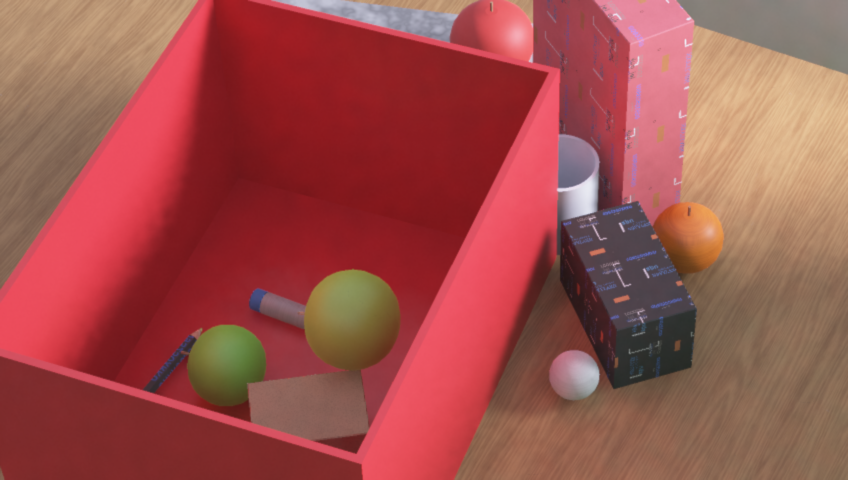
What width must the gripper clear to close on the ball at (574,375)?
(A) 0.04 meters (B) 0.01 meters (C) 0.02 meters (D) 0.08 meters
(A)

Please, the length of the box at (627,294)?
(A) 0.14 meters (B) 0.31 meters
(A)

Compute the norm of the vector from the box at (627,294) to the ball at (574,375).
(A) 0.08 meters (B) 0.46 meters (C) 0.14 meters (D) 0.25 meters
(A)

